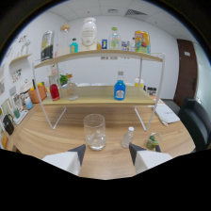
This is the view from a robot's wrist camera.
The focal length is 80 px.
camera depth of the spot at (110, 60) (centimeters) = 177.7
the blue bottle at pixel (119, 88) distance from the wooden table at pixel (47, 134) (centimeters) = 40.6
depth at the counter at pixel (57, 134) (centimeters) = 33.8
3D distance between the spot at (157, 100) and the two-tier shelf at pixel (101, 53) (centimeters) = 25.2
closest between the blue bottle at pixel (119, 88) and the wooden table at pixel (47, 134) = blue bottle
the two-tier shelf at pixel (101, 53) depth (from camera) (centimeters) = 19.5
